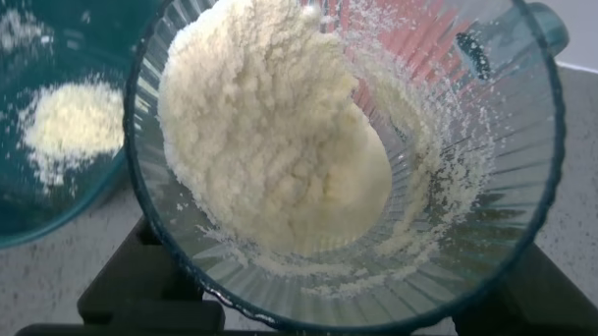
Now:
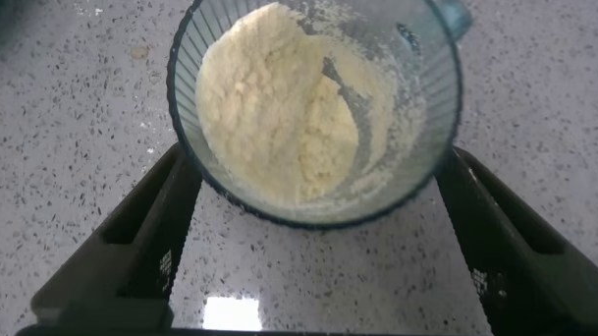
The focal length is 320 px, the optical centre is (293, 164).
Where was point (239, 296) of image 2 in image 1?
out of view
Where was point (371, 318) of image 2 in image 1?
out of view
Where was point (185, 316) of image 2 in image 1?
out of view
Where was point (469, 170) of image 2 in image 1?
on the gripper
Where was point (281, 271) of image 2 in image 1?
out of view
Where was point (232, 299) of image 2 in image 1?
out of view
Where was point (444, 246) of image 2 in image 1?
out of view
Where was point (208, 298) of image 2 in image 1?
out of view
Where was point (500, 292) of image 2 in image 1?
on the gripper
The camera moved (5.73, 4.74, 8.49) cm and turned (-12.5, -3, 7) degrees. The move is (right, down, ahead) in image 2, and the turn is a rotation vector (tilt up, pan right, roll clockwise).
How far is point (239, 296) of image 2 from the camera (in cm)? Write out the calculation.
Match in image 1: out of view, so can't triangulate
Estimated depth: about 18.4 cm
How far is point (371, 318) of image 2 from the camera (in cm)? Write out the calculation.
Match in image 1: out of view, so can't triangulate
Estimated depth: about 18.6 cm
